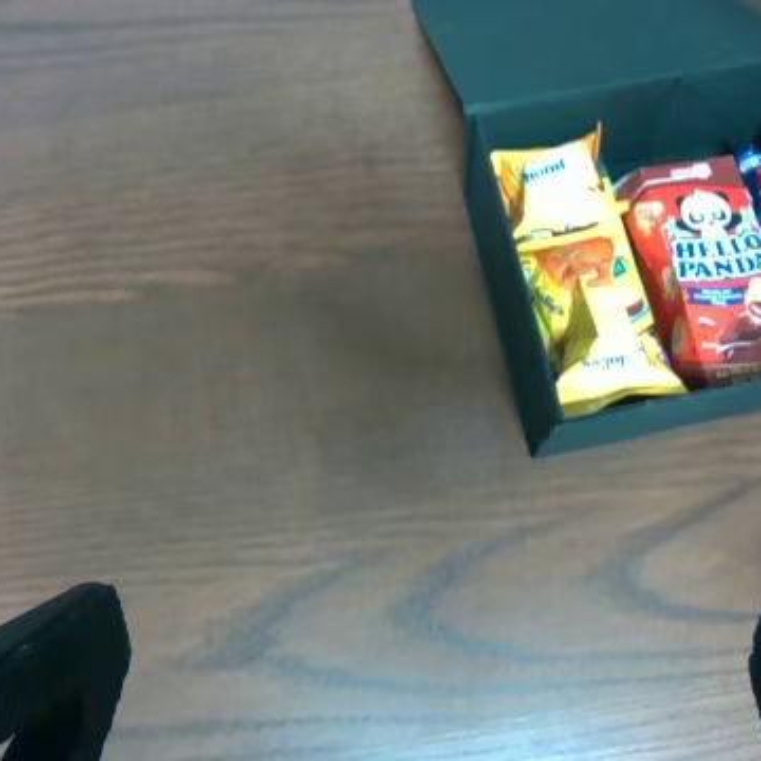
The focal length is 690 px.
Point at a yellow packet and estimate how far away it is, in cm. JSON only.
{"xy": [559, 199], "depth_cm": 37.4}
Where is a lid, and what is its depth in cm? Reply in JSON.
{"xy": [525, 49], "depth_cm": 40.9}
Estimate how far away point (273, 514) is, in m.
0.388
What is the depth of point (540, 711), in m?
0.355
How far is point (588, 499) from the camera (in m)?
0.388
